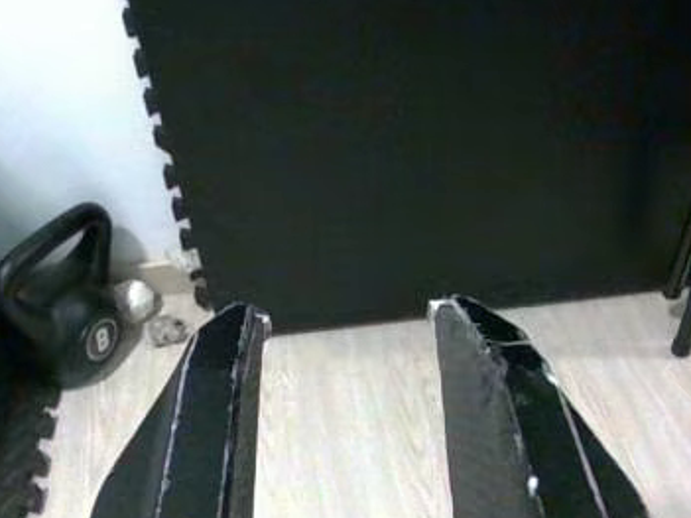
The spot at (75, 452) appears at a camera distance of 103 cm.
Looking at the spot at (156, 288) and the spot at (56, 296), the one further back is the spot at (156, 288).
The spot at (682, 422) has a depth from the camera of 99 cm.
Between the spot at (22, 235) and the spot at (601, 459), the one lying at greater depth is the spot at (22, 235).
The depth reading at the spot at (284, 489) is 97 cm.
